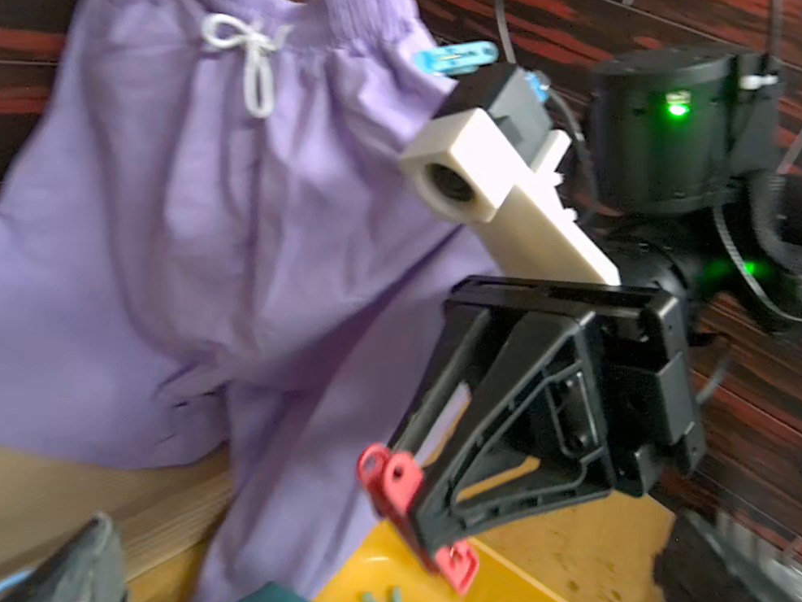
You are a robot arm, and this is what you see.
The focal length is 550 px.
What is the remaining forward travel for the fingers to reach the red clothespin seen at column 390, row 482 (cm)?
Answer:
5.3 cm from the fingertips.
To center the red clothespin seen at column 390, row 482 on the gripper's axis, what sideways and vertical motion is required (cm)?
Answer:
It's 0.3 cm to the right and 5.0 cm down in the gripper's frame.
